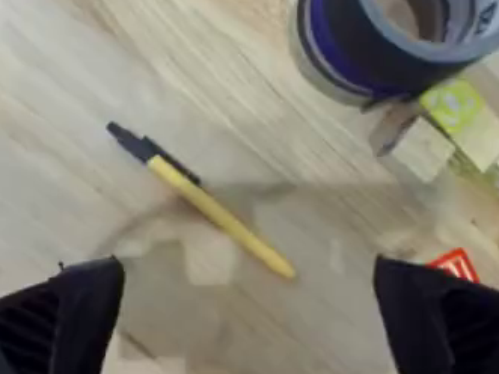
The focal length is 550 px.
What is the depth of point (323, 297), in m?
0.351
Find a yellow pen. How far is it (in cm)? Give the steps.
Pixel: (142, 148)
Endpoints: (112, 122), (294, 274)
Size in the image = sqrt((294 - 112)^2 + (274 - 122)^2) = 237 px
Physical size: about 14.4 cm
Depth = focal length * physical size / size in the image = 550 * 14.4 / 237 = 33.4 cm
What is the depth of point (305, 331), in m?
0.349
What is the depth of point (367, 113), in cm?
35.5
